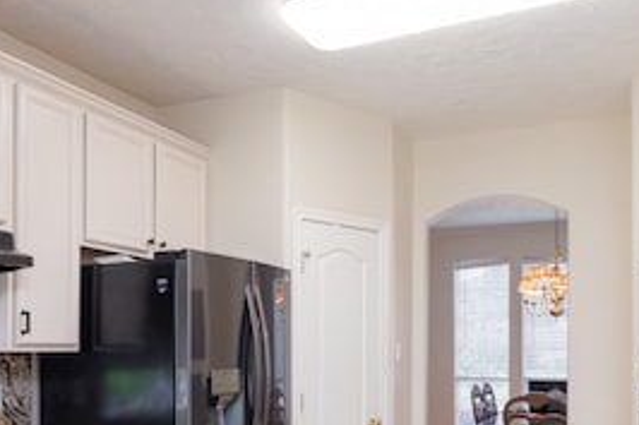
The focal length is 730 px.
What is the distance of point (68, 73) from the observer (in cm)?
350

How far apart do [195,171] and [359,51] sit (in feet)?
3.34

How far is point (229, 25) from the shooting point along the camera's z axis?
10.2ft

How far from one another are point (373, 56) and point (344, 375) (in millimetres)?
1625

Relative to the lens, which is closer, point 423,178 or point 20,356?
point 20,356

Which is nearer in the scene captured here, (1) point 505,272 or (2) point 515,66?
(2) point 515,66

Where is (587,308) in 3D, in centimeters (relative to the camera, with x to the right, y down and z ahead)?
(153, 57, 421)

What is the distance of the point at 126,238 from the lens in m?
3.20

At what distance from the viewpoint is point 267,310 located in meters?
3.32

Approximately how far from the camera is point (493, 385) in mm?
7510

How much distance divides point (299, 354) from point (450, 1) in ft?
5.83

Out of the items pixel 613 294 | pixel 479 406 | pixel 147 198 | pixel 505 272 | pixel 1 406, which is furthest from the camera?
pixel 505 272

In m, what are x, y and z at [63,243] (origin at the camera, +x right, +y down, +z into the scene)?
(-1.02, 0.13, 2.86)

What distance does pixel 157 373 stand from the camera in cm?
280

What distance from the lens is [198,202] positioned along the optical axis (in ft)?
12.4

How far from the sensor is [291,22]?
2971 mm

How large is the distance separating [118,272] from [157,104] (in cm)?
134

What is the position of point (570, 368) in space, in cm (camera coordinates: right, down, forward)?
(145, 92, 419)

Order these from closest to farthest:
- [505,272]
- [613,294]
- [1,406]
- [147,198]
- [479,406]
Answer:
[1,406] < [147,198] < [613,294] < [479,406] < [505,272]

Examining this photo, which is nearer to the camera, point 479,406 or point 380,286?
point 380,286

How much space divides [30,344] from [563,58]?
8.67 ft

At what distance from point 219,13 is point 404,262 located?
2111 mm

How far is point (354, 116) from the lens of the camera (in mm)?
4180
